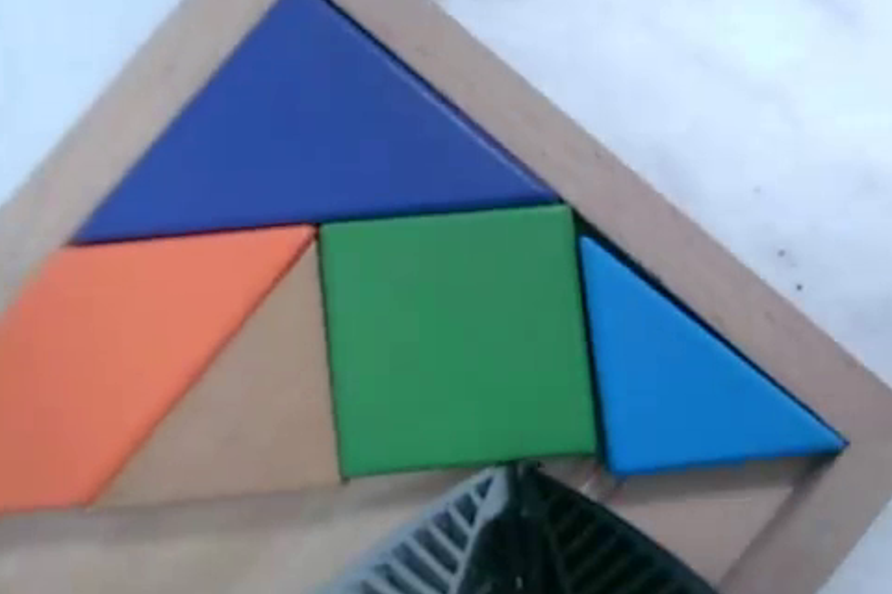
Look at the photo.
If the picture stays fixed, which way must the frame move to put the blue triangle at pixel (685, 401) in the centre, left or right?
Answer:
right
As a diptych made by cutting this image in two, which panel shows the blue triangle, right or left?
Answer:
right
